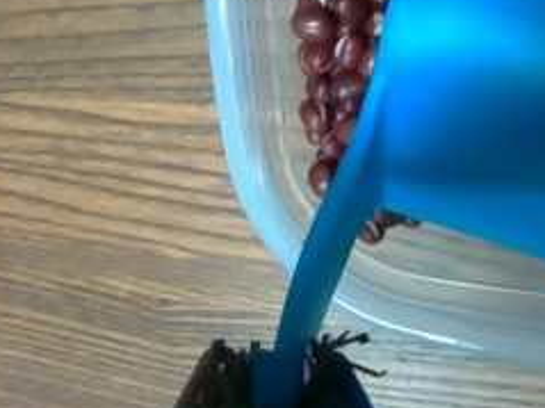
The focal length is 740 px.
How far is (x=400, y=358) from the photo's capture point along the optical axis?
0.24 metres

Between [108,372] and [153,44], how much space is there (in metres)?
0.13

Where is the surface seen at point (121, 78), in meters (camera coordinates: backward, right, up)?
(-0.230, -0.047, 0.039)

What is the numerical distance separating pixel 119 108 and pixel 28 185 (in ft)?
0.17

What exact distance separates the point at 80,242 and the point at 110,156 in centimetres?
3.9

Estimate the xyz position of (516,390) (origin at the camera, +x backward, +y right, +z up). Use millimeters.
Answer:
(-228, 74, -56)

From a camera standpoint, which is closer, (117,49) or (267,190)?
(267,190)

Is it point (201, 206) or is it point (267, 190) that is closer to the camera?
point (267, 190)

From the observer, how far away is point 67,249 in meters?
0.27

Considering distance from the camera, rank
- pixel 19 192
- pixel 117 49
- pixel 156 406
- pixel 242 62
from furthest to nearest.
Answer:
pixel 156 406 → pixel 19 192 → pixel 117 49 → pixel 242 62

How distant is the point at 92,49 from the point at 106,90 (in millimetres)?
14

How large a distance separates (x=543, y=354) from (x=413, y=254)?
33 mm

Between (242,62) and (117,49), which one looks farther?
(117,49)

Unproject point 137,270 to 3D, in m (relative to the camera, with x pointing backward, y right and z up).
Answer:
(-0.262, -0.046, -0.022)

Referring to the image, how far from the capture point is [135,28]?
220mm

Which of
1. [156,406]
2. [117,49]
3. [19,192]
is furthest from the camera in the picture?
[156,406]

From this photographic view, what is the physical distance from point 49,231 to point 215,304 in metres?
0.07

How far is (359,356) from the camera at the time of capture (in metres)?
0.24

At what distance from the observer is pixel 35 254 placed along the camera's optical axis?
0.28 meters

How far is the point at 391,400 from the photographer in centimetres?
24.7

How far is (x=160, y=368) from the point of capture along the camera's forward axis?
10.95 inches

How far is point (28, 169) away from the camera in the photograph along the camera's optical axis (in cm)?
26.0

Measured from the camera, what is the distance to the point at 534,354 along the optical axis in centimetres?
13.7
